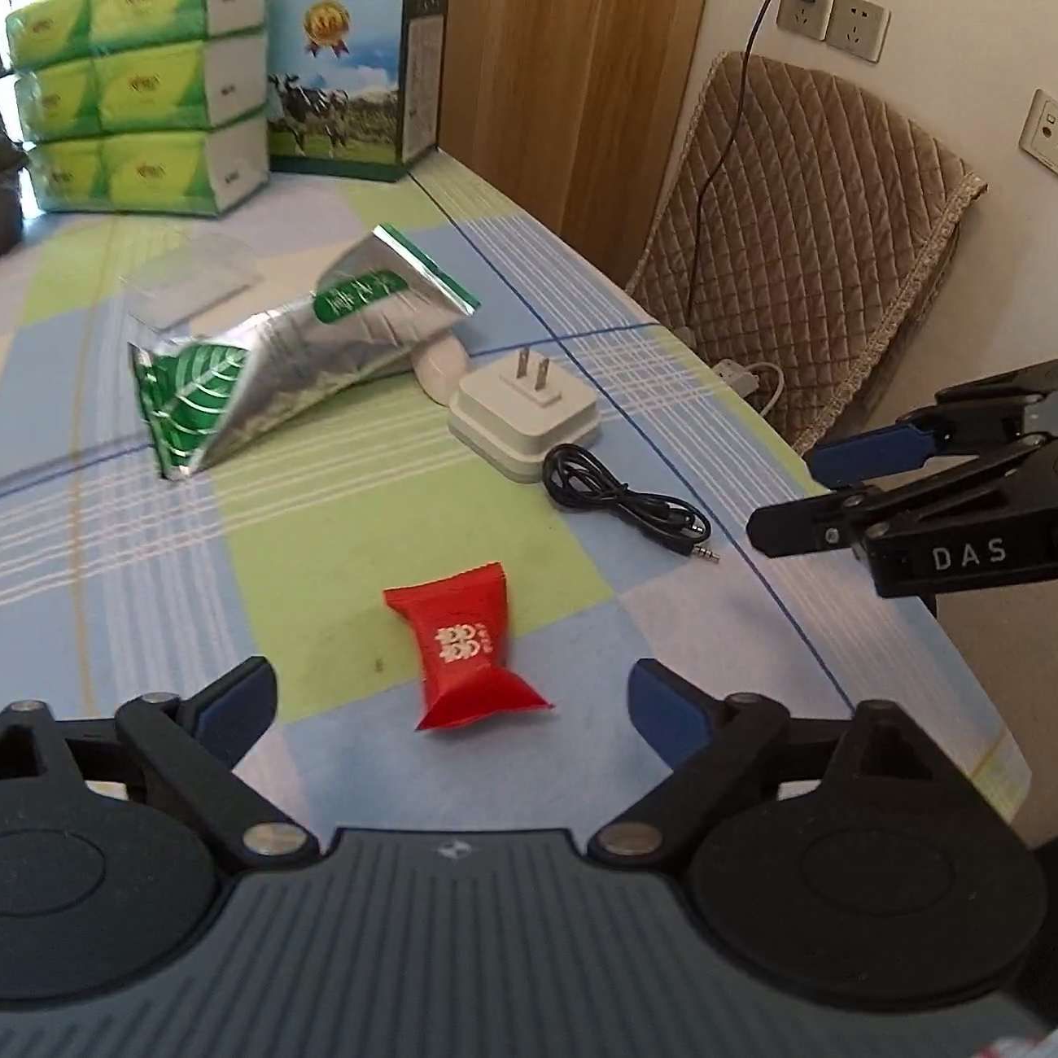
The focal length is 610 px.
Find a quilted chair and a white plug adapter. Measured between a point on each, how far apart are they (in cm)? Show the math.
Quilted chair: pixel (800, 245), depth ≈ 62.7 cm
White plug adapter: pixel (525, 412), depth ≈ 28.7 cm
Offset in the image plane ≈ 50.5 cm
Depth offset = 62.7 − 28.7 = 34.0 cm
Total distance = √(offset in the image plane² + depth offset²) = √(50.5² + 34.0²) = 60.9 cm
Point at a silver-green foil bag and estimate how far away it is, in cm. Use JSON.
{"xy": [295, 363], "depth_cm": 29.3}
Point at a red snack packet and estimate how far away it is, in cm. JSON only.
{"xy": [466, 648], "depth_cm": 20.8}
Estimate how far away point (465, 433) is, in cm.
30.4
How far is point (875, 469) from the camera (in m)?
0.200
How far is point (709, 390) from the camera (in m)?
0.358
